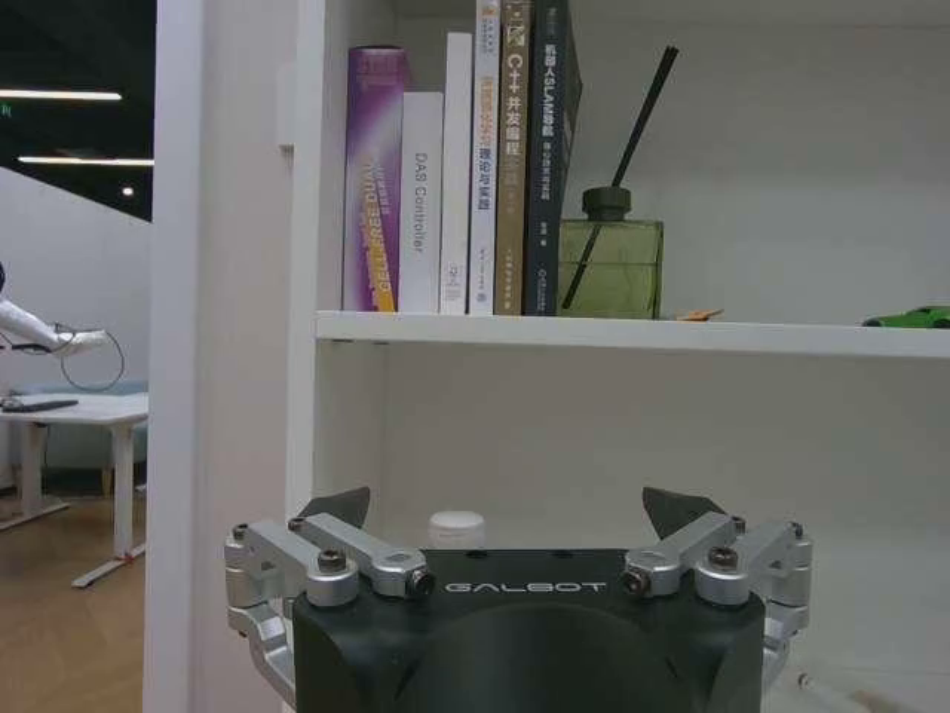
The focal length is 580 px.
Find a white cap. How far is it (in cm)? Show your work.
Location: (453, 531)
Opposite edges: (429, 530), (484, 530)
Size in the image = 484 - 429 = 55 px
Real size ≈ 3.8 cm
Distance from the camera = focal length × real size / size in the image = 580 × 3.8 / 55 = 40.1 cm
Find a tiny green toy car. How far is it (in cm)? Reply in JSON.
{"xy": [928, 318], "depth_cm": 45.2}
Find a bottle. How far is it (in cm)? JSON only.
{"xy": [612, 253], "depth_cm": 48.1}
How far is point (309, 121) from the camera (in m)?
0.376
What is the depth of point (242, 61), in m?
0.626
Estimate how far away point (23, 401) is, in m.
2.854
